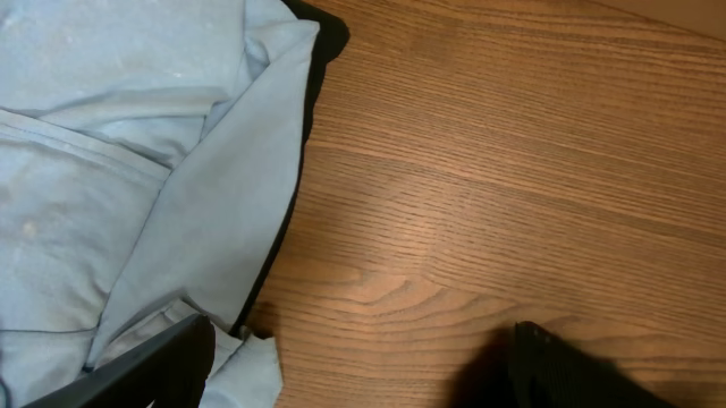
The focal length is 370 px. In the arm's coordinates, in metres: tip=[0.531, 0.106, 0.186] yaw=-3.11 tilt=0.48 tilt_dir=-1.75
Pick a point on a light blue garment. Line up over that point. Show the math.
Light blue garment: pixel (152, 85)
Going straight down, the gripper lands at: (335, 250)
Error right in the image: about -0.125 m
Error up in the image: about 0.113 m
Image right, in the arm's axes = (cos(yaw), sin(yaw)) = (cos(-3.11), sin(-3.11)) = (-1.000, -0.032)
Image up, in the arm's axes = (-sin(yaw), cos(yaw)) = (0.032, -1.000)
Move = error right * image right + error up * image up = -0.125 * (-1.000, -0.032) + 0.113 * (0.032, -1.000) = (0.129, -0.109) m
Target = tip + move = (0.531, 0.106) + (0.129, -0.109) = (0.660, -0.003) m
Distance to move = sqrt(0.129^2 + (-0.109)^2) = 0.169 m
Lined up before moving (within 0.02 m)? 0.169 >= 0.02, so no
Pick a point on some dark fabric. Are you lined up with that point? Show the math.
Dark fabric: pixel (334, 34)
Going straight down, the gripper lands at: (335, 250)
Error right in the image: about -0.004 m
Error up in the image: about 0.161 m
Image right, in the arm's axes = (cos(yaw), sin(yaw)) = (cos(-3.11), sin(-3.11)) = (-1.000, -0.032)
Image up, in the arm's axes = (-sin(yaw), cos(yaw)) = (0.032, -1.000)
Move = error right * image right + error up * image up = -0.004 * (-1.000, -0.032) + 0.161 * (0.032, -1.000) = (0.009, -0.161) m
Target = tip + move = (0.531, 0.106) + (0.009, -0.161) = (0.540, -0.055) m
Distance to move = sqrt(0.009^2 + (-0.161)^2) = 0.161 m
Lined up (within 0.02 m)? 0.161 >= 0.02, so no
